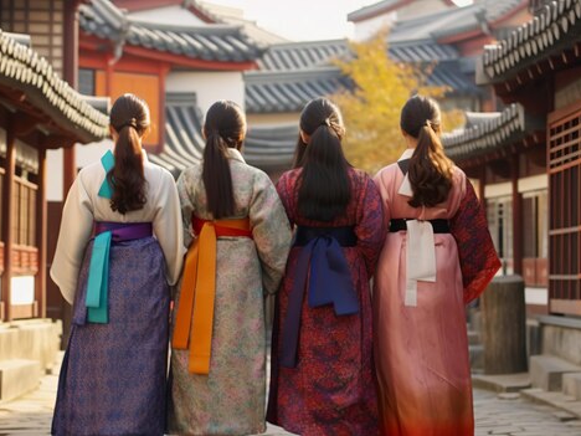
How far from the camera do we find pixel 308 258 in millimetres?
9094

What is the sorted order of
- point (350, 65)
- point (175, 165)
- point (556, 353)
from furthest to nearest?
point (350, 65)
point (175, 165)
point (556, 353)

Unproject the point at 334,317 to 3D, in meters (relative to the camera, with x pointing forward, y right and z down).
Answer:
(9.02, 0.28, 0.62)

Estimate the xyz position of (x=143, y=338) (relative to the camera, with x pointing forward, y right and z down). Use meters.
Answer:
(8.94, -0.92, 0.75)

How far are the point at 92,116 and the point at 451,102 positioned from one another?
2229 cm

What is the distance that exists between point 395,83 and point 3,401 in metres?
23.9

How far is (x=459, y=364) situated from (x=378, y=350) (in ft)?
1.75

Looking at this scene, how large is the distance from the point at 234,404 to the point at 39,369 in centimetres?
995

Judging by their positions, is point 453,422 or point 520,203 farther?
point 520,203

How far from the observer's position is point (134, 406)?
8.78m

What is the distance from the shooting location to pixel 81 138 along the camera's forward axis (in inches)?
834

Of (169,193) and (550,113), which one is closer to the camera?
(169,193)

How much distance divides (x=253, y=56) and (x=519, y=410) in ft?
71.2

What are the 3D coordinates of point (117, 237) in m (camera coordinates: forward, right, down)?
(9.10, -1.10, 0.13)

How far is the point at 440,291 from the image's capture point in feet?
30.3

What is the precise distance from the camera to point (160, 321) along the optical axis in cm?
901

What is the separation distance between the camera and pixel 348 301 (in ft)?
29.4

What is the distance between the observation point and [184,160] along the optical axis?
1297 inches

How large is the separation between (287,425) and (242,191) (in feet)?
4.89

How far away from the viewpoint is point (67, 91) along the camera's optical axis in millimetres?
17951

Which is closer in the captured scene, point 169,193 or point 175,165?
point 169,193

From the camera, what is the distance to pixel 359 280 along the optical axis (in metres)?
9.12

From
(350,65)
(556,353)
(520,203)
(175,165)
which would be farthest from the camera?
(350,65)
